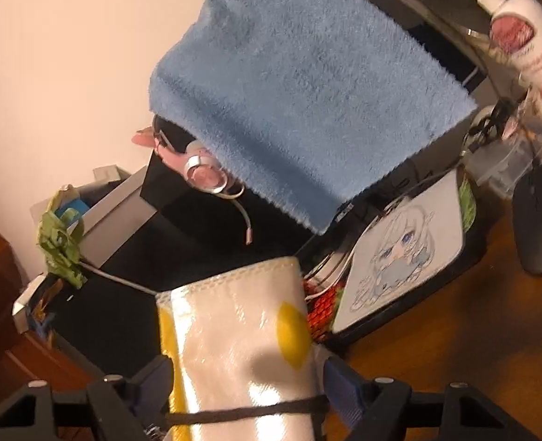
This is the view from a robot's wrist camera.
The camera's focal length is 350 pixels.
nearest to cam (the spot at 431,198|the spot at 61,376): The spot at 431,198
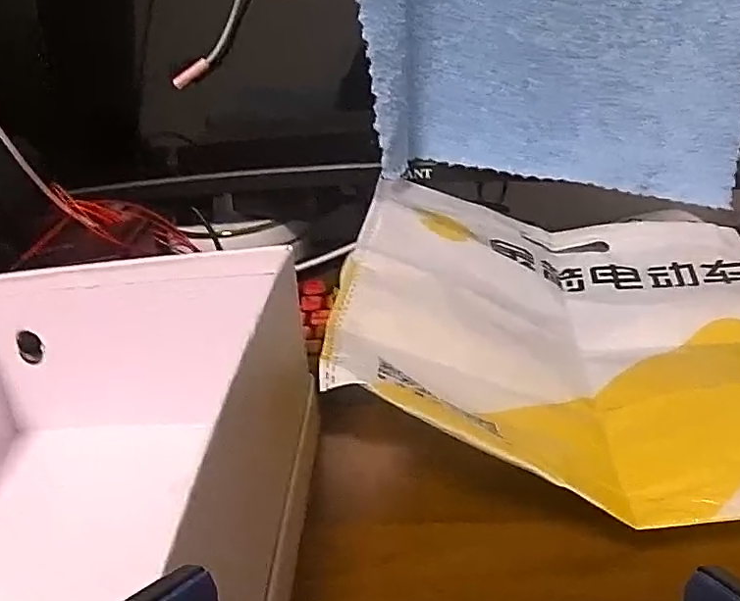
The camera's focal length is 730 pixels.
nearest to cam (the spot at 143,403|the spot at 515,545): The spot at 515,545
